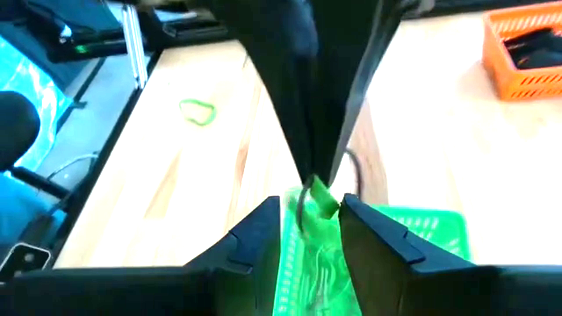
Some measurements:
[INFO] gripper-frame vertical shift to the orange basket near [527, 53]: Up by 5.5 cm.
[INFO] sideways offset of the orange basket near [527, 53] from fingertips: Right by 28.3 cm.
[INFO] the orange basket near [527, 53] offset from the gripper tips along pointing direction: 27.4 cm.
